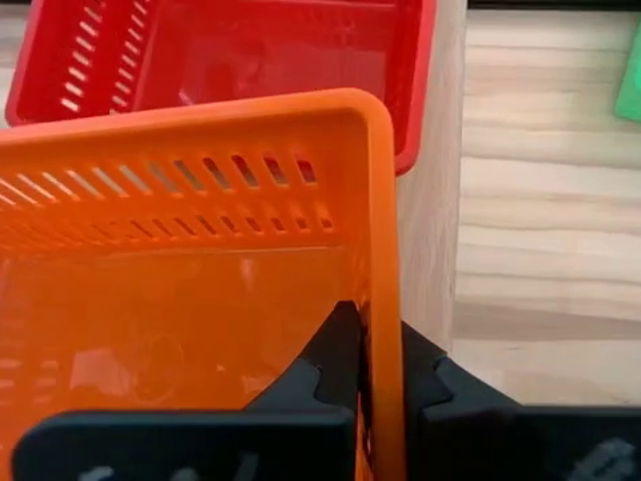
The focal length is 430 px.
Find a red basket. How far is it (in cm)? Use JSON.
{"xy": [119, 55], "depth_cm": 20.9}
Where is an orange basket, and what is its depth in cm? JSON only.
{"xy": [134, 249], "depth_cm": 16.5}
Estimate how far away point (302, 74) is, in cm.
22.2
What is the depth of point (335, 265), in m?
0.156
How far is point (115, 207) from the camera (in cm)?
13.7
